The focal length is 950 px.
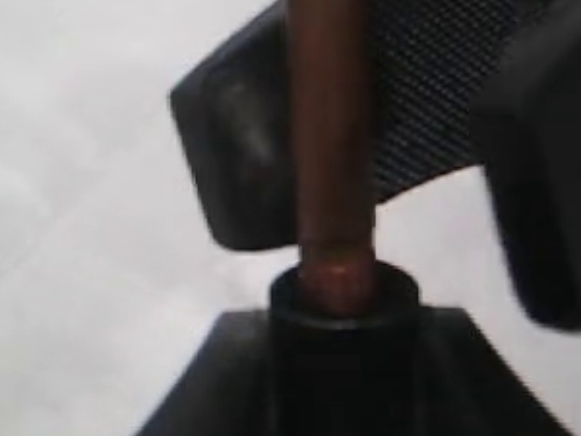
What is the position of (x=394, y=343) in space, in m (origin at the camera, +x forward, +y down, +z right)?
(0.105, 0.013, 0.011)

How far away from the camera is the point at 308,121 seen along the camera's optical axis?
0.099 m

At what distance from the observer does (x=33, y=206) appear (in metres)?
0.421

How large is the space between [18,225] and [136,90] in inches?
4.31

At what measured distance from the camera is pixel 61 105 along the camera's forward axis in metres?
0.466

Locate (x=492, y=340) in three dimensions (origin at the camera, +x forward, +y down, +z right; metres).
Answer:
(0.455, 0.057, 0.095)

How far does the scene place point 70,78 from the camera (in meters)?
0.481

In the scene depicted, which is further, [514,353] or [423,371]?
[514,353]

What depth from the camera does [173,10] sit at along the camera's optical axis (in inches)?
21.49

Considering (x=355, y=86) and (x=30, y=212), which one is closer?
(x=355, y=86)

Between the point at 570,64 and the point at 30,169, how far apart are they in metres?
0.375

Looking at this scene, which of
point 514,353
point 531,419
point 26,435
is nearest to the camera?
point 531,419

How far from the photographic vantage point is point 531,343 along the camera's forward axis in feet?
1.512

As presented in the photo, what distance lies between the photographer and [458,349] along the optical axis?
0.338 feet

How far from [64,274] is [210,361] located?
31.3cm

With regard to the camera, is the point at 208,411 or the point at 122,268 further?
the point at 122,268

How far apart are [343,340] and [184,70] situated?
1.388ft

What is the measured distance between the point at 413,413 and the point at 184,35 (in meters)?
0.447

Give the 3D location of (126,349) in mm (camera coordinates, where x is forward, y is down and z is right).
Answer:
(389, 51, -64)

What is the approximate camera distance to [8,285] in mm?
391

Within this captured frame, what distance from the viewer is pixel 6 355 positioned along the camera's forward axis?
1.220 feet

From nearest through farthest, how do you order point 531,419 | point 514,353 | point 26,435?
1. point 531,419
2. point 26,435
3. point 514,353
